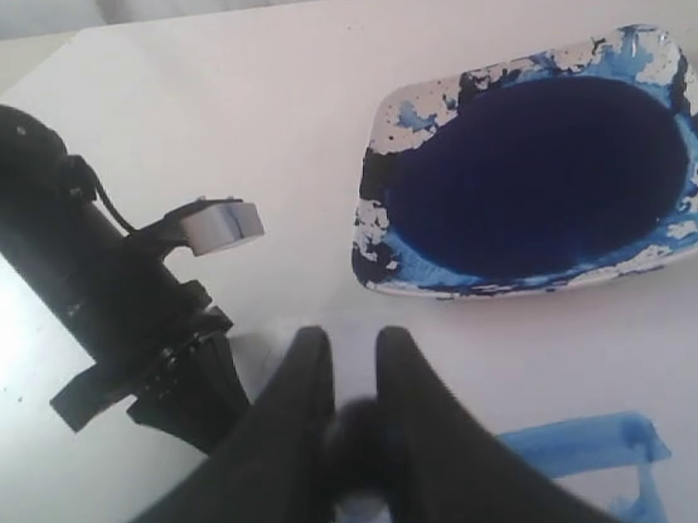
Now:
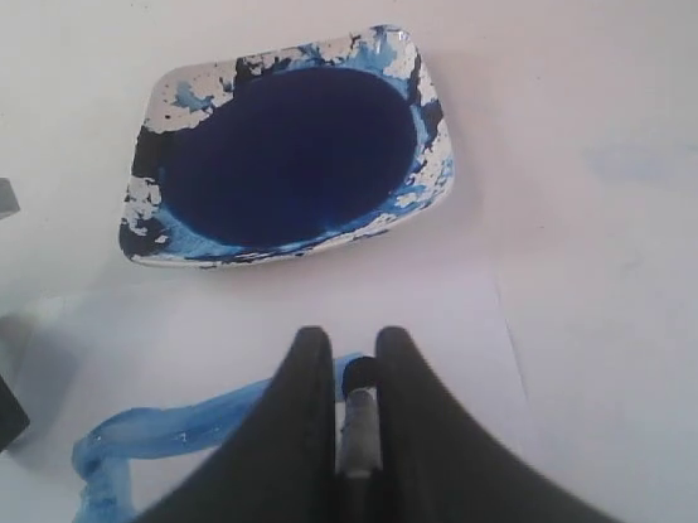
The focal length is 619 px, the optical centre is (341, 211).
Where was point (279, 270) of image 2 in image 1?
[524, 305]
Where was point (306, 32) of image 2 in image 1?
[536, 40]
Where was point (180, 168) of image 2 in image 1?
[406, 190]
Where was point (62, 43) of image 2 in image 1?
[286, 69]
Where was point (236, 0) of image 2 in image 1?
[454, 13]
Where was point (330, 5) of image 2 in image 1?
[561, 9]
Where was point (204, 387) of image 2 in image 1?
hidden
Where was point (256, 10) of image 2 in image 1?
[477, 22]
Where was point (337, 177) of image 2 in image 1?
[586, 200]
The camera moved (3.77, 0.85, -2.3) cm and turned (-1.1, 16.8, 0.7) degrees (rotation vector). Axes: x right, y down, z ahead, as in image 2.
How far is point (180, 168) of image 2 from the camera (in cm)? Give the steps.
Match in image 1: (406, 190)
Lens distortion: small
Corrected for the turn = (406, 190) rotated by (1.1, -16.8, -0.7) degrees = (222, 178)
Parallax in x = 222 - 180 = 42 px
Pixels from centre = 222 - 341 = -119 px
Depth = (focal length * move right - pixels from centre * move ahead) / parallax = (619 * 3.77 - (-119) * (-2.3)) / 42 = (2333.63 - 273.7) / 42 = 2059.93 / 42 = 49.0 cm
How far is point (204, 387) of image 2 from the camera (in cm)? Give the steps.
Match in image 1: hidden, so can't triangulate
Estimated depth ~ 35.5 cm
